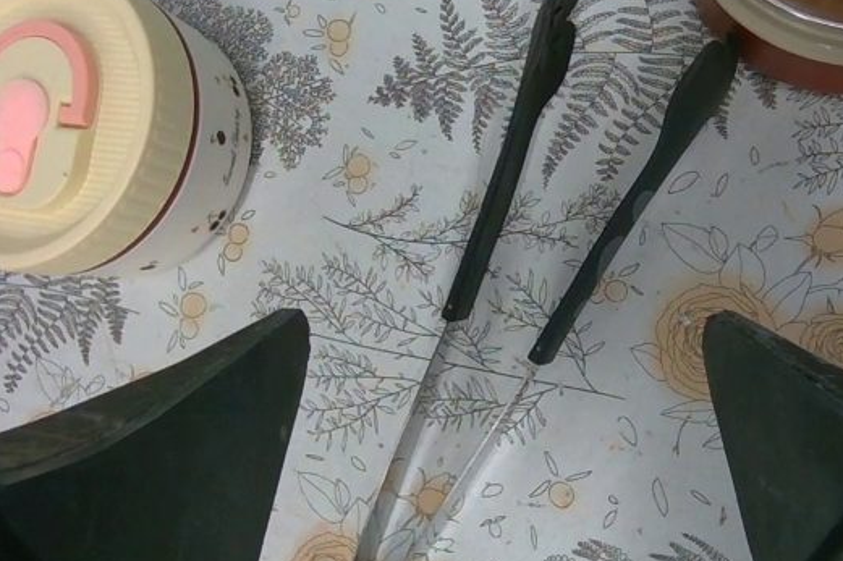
Input: In which direction, left or right, would the cream lid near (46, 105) travel across the frame if it were brought toward the middle?
Output: right
Input: To move the cream lid farther from the frame's centre, would a left or right pan of the camera help?
Output: right
Input: If the cream-lidded bowl near (837, 44) were pushed to the left in the image, would it end up nearer the photo's centre?
Output: yes
